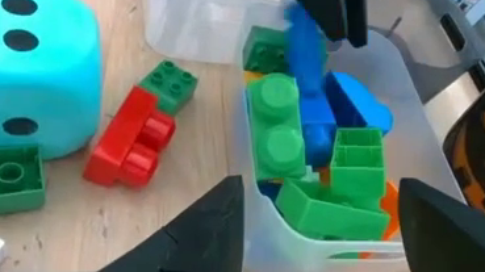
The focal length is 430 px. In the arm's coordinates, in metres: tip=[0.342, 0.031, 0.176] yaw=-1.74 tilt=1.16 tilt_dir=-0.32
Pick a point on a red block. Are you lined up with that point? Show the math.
Red block: at (133, 133)
Going straight down, the gripper lands: below the image
Error right in the image ≈ -0.065 m
Error up in the image ≈ 0.122 m
Image right, in the arm's axes = (cos(yaw), sin(yaw)) = (cos(-1.74), sin(-1.74)) = (-0.168, -0.986)
Image up, in the arm's axes = (-sin(yaw), cos(yaw)) = (0.986, -0.168)
Move = error right * image right + error up * image up = -0.065 * (-0.168, -0.986) + 0.122 * (0.986, -0.168) = (0.131, 0.044) m
New position = tip + move = (0.342, 0.031) + (0.131, 0.044) = (0.473, 0.075) m
Distance to move = sqrt(0.131^2 + 0.044^2) = 0.138 m
Lined up (within 0.02 m)? 0.138 >= 0.02, so no
